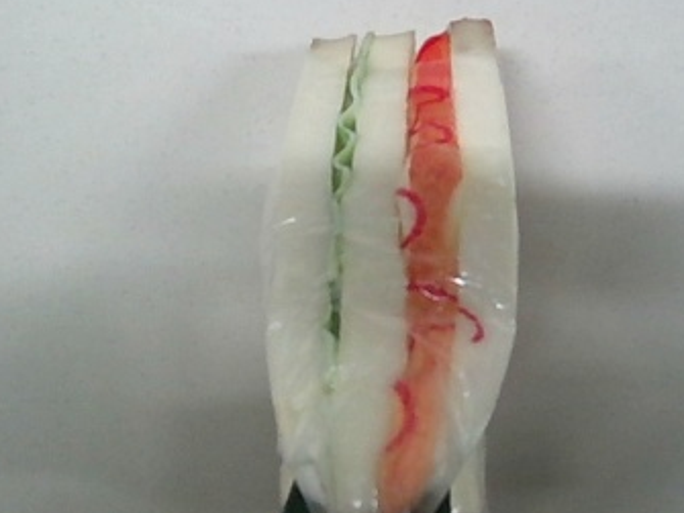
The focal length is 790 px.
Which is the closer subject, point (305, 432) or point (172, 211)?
point (305, 432)

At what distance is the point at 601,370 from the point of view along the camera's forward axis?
24.6cm

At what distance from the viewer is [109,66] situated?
234mm

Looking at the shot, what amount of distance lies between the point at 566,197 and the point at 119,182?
0.133 meters

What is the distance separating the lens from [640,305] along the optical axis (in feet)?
0.786

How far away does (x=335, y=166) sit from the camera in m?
0.162

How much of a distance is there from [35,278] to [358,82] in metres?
0.128

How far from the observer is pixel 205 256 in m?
0.247

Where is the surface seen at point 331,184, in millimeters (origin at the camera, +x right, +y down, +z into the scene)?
(-2, -14, 160)

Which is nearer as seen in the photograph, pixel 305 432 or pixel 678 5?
pixel 305 432

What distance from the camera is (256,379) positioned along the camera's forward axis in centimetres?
25.6

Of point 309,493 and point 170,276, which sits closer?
point 309,493

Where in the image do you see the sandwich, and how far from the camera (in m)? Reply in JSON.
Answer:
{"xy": [393, 321], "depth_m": 0.142}

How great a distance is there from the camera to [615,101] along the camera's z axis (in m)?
0.224

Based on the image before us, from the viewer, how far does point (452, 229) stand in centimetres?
14.9

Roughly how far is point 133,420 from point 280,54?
124 millimetres

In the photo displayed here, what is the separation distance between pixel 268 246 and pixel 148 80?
0.101 meters

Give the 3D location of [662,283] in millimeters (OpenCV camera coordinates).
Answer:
(100, 8, 237)
